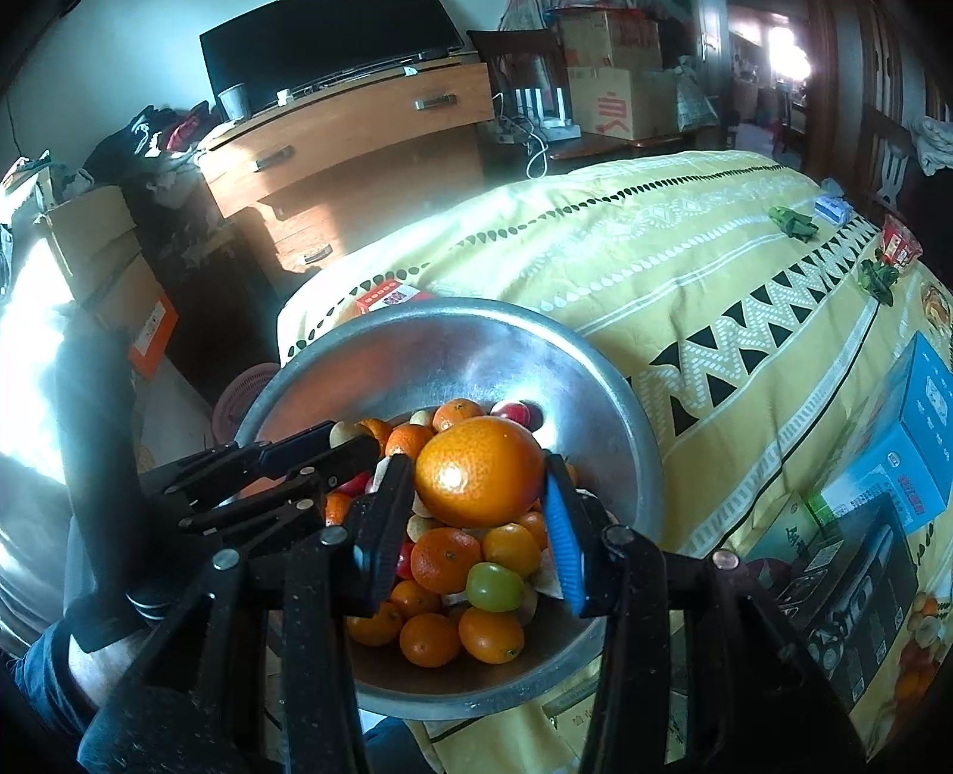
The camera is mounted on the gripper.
The orange at <477, 474> has a width of 3.9 centimetres.
Between the yellow patterned bedspread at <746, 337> and the orange at <477, 474>, the one more in the foreground is the orange.
The depth of the red fruit at <501, 406> is 28.8 centimetres.
